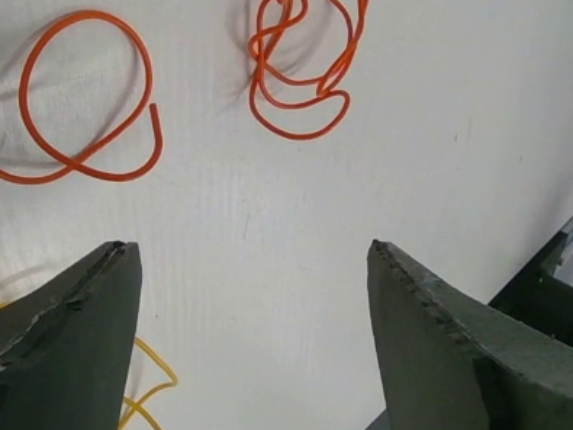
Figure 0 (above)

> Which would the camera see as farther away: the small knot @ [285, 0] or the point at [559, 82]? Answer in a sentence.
Between the small knot @ [285, 0] and the point at [559, 82], the greater distance from the camera belongs to the point at [559, 82].
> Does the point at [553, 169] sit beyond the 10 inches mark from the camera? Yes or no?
yes
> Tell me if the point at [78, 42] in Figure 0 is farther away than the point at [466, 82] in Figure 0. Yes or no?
no
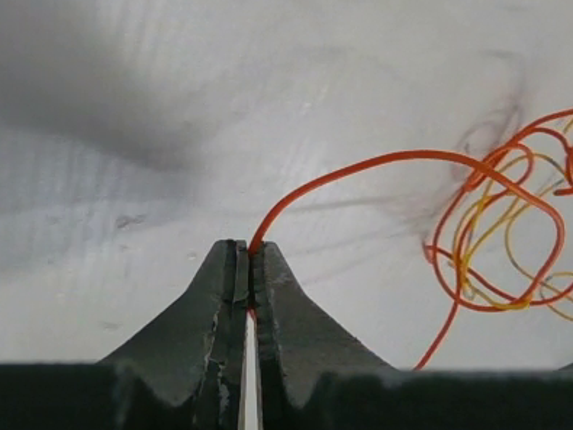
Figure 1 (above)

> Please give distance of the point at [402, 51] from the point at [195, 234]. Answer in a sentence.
Going straight from the point at [402, 51] to the point at [195, 234] covers 2.8 inches.
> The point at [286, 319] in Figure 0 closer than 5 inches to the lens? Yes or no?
no
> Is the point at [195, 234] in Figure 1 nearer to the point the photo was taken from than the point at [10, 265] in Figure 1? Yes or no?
no
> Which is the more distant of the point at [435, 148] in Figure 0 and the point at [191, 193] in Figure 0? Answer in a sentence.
From the camera's viewpoint, the farther of the point at [435, 148] in Figure 0 and the point at [191, 193] in Figure 0 is the point at [435, 148] in Figure 0.
